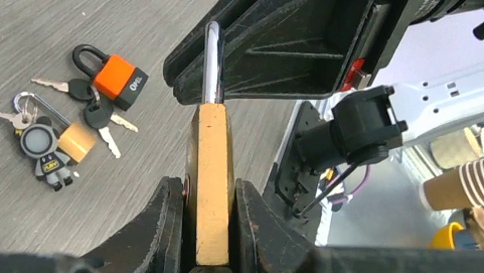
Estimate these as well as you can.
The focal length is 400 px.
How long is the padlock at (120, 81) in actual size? 0.071 m
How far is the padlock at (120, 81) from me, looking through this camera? 0.374 m
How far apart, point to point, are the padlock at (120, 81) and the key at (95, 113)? 0.040 m
